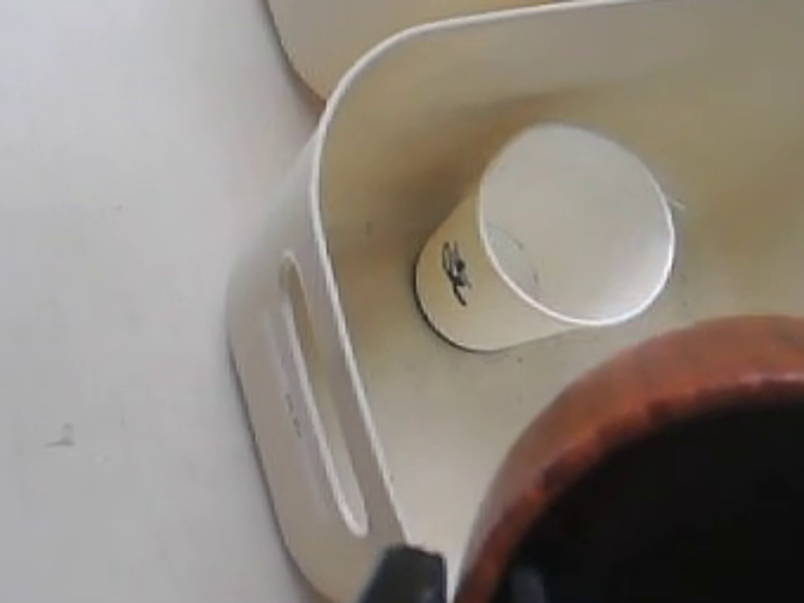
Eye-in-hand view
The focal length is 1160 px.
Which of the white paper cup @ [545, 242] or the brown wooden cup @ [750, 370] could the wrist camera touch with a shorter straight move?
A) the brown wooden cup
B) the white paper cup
A
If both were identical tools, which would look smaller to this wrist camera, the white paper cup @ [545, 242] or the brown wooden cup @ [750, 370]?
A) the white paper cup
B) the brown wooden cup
A
